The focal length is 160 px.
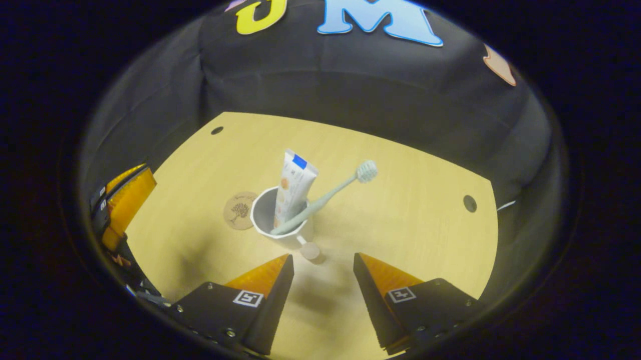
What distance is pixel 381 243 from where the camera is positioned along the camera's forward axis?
0.869 ft

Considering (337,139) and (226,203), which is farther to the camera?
(337,139)

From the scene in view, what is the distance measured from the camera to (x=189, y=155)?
0.444 m

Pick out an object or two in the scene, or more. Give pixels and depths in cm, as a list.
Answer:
- cup [265, 212]: 22.9 cm
- desk [400, 220]: 28.6 cm
- coaster [239, 211]: 31.5 cm

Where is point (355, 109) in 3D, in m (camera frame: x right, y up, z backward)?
(0.126, 0.311, -0.451)

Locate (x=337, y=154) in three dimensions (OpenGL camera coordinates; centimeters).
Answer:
(5.4, 11.8, -40.0)

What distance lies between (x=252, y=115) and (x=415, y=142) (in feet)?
2.029

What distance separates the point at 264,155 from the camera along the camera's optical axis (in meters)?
0.409

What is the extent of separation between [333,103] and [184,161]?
562 millimetres

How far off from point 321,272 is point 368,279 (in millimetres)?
160

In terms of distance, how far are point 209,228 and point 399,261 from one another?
0.383m

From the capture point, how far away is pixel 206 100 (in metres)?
0.591

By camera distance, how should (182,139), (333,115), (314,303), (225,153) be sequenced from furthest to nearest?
(182,139)
(333,115)
(225,153)
(314,303)

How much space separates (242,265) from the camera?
0.252 m

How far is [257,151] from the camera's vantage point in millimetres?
421

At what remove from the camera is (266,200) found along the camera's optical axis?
222mm

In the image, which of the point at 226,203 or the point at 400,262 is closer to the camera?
the point at 400,262

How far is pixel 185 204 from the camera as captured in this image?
1.084 ft
